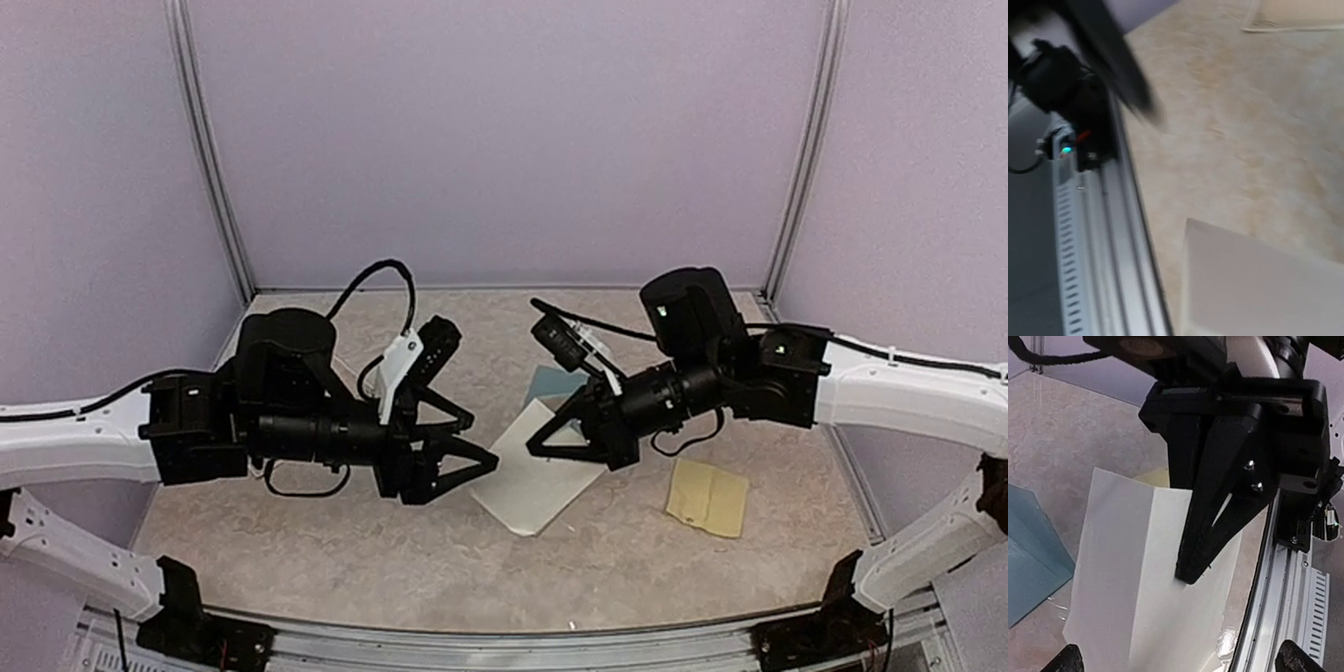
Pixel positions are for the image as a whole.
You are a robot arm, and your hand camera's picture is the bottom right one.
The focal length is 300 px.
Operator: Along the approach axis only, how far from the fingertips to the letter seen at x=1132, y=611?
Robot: About 3.1 cm.
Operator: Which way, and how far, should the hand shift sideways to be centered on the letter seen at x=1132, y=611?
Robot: Left by 2.0 cm.
